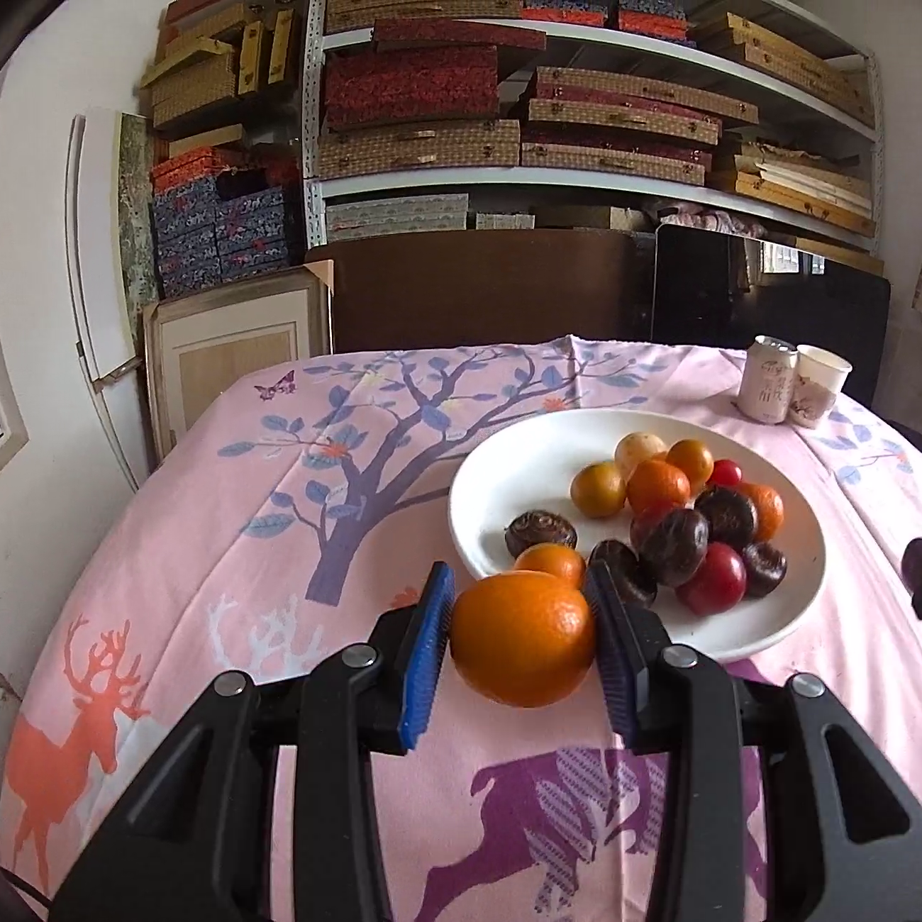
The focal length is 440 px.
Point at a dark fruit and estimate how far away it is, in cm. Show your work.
Position in the image: (537, 526)
Endpoints: (505, 536), (572, 525)
Size in the image = sqrt((572 - 505)**2 + (536 - 525)**2) = 68 px
Physical size ~ 4.0 cm
Distance = focal length * physical size / size in the image = 440 * 4.0 / 68 = 25.9 cm
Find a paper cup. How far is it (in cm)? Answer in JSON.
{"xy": [820, 372], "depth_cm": 39.3}
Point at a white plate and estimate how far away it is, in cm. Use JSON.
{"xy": [525, 469], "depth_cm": 33.1}
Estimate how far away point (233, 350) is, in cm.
99.0
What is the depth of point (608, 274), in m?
1.085
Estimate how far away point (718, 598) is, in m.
0.207
